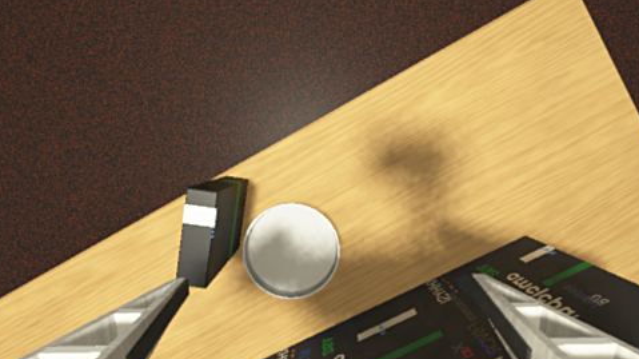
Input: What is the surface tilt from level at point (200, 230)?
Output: 0°.
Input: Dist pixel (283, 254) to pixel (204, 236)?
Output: 9 centimeters.
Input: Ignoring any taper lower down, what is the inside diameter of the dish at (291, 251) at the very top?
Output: 7 centimeters.
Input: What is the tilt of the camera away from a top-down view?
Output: 5°.
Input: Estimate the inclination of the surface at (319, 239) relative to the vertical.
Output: 90°.
